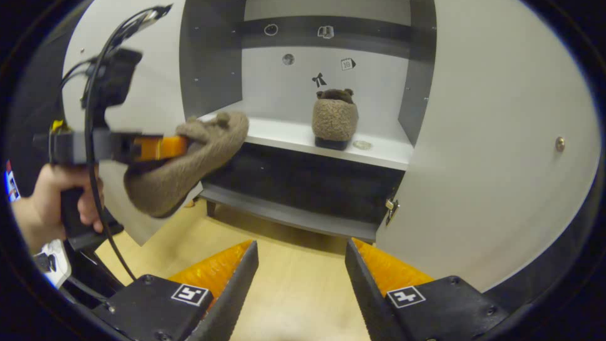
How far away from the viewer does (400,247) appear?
9.49 inches

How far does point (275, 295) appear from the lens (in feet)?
1.16

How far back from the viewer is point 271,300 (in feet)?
1.12

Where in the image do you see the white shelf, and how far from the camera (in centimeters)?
(301, 135), 34.8 centimeters

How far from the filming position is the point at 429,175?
0.21 meters

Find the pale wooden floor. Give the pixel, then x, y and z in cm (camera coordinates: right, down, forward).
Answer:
(301, 293), at (-0.4, 30.7, 36.3)

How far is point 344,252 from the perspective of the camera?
46.9cm

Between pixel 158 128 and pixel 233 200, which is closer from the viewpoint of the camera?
pixel 158 128

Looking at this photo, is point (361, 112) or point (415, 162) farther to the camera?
point (361, 112)

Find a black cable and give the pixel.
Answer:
(89, 124)

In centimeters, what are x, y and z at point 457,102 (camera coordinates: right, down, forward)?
(16.1, -7.9, 15.0)

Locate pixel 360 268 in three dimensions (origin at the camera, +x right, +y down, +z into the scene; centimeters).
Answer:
(3.5, 6.8, 10.5)

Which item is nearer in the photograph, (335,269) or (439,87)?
(439,87)

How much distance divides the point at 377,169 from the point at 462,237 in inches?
18.15

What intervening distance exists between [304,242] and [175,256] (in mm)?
353

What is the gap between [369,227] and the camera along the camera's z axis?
39.5cm

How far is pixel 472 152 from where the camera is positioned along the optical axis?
0.418 feet

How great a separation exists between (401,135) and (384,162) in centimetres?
14.9

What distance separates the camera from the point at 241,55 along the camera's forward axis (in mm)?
516

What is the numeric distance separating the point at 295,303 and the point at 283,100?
2.018ft
